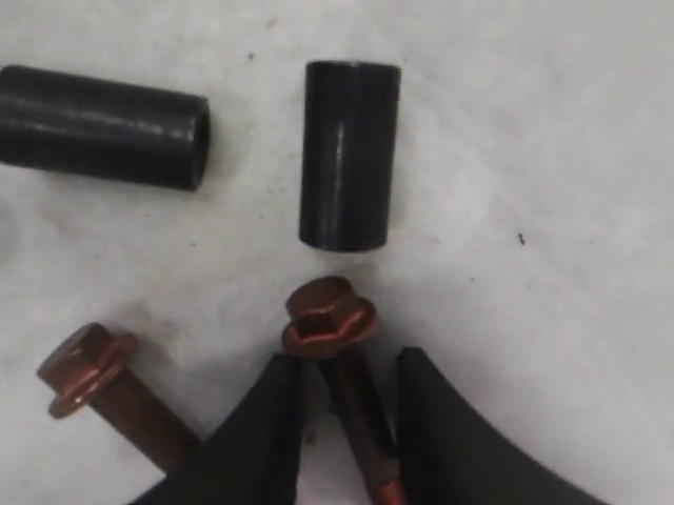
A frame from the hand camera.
From the lens, the straddled bolt at (329, 317) is about 10.1cm away.
From the look of it, the spot at (311, 98) is 9.4cm from the camera.
The distance between the lens and the spot at (520, 61) is 10.2cm.
The estimated distance from the spot at (311, 98) to the straddled bolt at (329, 317) is 4.2cm.
In camera coordinates, the spot at (362, 26) has a depth of 9.7cm.
Measured from the camera, the spot at (215, 391) is 11.6cm away.
The estimated distance from the spot at (549, 342) to the spot at (262, 172) is 7.7cm.
Looking at the spot at (59, 368) and the spot at (549, 342), what sits nearer the lens is the spot at (59, 368).
